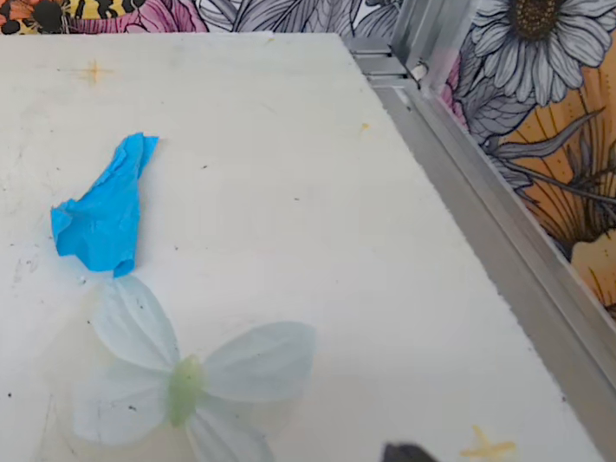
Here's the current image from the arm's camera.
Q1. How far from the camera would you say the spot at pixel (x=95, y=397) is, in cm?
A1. The depth is 24.8 cm.

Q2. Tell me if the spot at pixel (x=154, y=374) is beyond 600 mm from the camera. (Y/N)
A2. N

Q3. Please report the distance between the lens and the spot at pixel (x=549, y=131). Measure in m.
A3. The camera is 0.460 m from the spot at pixel (x=549, y=131).

